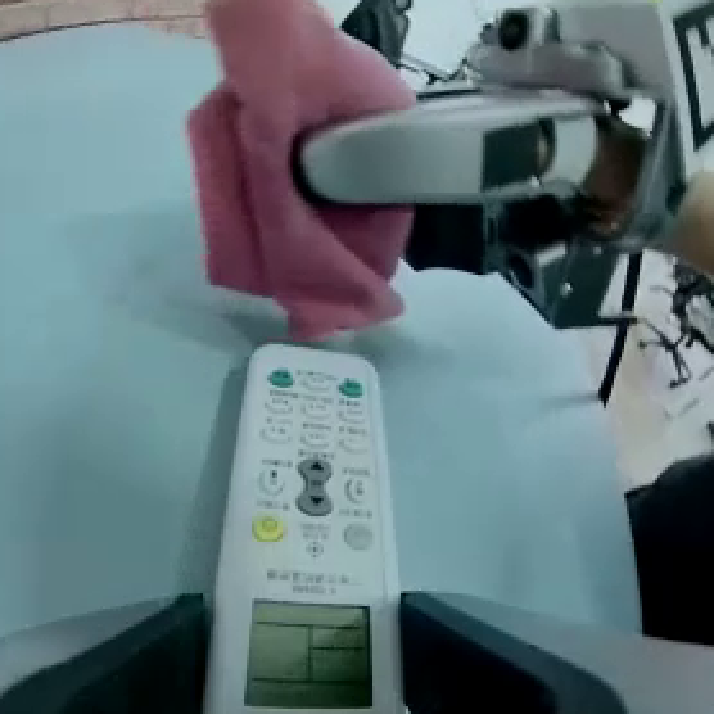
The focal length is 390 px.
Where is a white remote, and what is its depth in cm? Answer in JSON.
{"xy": [306, 630], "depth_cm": 8.6}
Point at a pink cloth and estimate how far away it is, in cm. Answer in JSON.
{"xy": [296, 73], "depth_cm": 9.7}
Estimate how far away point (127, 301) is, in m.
0.16
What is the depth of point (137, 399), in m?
0.13
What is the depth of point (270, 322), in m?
0.17
